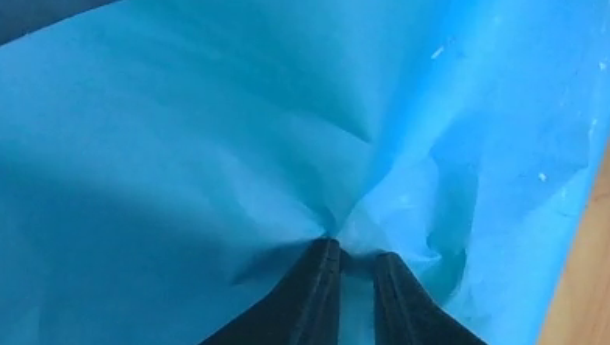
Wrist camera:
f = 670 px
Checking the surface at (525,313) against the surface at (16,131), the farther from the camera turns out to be the surface at (525,313).
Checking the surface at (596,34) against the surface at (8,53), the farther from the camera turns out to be the surface at (596,34).
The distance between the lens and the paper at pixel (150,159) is 134 mm.
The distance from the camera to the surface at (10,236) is 135 mm.
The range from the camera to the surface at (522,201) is 147 mm.
